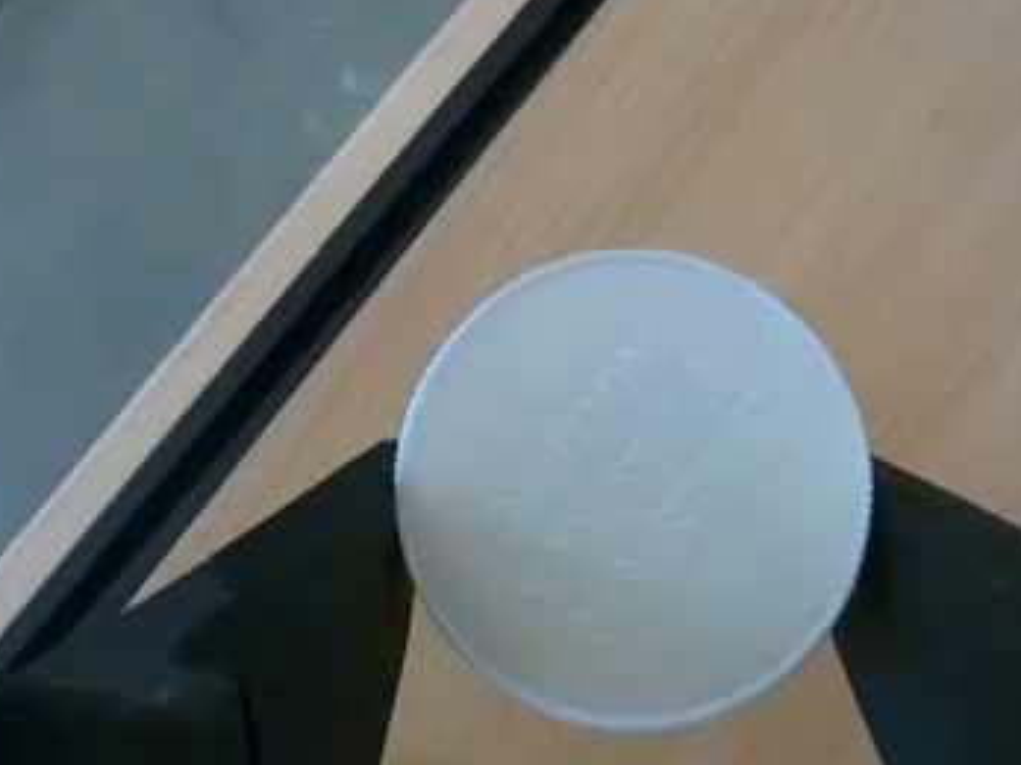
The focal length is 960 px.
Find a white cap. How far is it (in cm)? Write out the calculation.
Pixel: (433, 551)
Endpoints: (634, 251), (634, 731)
Span in the image = 731 - 251 = 480 px
True span ≈ 4.2 cm
Depth = focal length * true span / span in the image = 960 * 4.2 / 480 = 8.4 cm
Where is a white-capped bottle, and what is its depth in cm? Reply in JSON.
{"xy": [631, 486], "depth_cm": 8.4}
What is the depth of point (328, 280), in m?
0.172
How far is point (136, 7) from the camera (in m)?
0.958
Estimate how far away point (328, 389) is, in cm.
16.4
